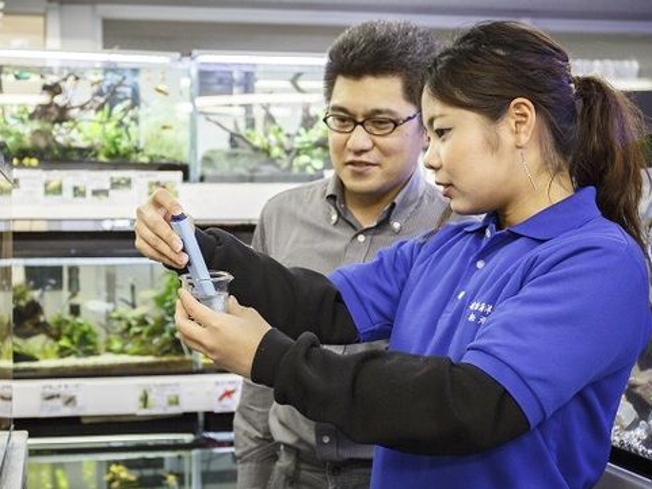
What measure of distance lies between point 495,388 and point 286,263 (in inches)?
41.1

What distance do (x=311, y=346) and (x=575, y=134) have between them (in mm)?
577

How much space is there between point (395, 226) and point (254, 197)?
5.08ft

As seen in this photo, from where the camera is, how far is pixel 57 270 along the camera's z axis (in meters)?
3.81

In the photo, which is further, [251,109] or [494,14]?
[494,14]

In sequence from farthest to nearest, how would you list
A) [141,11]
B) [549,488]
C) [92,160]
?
[141,11]
[92,160]
[549,488]

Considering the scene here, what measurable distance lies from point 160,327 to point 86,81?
1.02m

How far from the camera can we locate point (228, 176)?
12.6 ft

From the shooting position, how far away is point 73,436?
11.6ft

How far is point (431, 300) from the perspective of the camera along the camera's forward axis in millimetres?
1665

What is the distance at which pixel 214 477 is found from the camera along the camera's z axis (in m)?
3.88

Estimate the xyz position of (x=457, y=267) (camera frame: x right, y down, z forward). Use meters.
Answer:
(0.23, 0.04, 1.66)

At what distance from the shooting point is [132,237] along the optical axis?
3.73 meters

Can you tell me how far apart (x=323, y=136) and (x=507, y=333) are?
2719 millimetres

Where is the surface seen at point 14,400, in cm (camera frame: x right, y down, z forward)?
(-111, 56, 338)

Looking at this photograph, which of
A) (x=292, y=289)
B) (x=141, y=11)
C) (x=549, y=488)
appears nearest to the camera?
(x=549, y=488)

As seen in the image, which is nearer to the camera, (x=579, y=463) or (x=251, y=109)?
(x=579, y=463)

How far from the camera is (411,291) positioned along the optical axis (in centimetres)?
178

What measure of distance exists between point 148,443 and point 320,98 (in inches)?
61.6

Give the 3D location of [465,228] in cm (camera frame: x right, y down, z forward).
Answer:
(25, -3, 175)

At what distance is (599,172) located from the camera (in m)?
1.61

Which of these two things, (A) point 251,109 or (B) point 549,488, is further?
(A) point 251,109

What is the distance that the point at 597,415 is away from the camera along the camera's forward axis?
4.87ft
